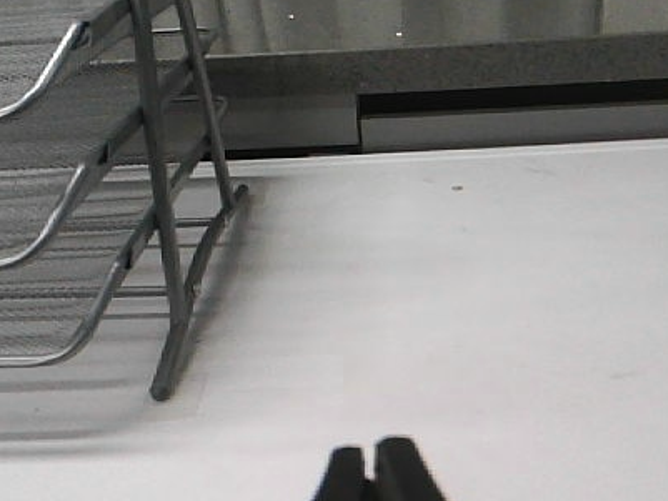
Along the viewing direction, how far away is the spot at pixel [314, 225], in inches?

24.7 in

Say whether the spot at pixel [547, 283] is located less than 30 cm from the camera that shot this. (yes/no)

no

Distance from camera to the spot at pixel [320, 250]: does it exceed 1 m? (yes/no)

no

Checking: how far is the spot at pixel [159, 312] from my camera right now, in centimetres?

53.0 cm

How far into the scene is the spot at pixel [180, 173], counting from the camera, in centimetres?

52.7 cm

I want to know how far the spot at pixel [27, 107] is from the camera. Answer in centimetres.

36.5 cm

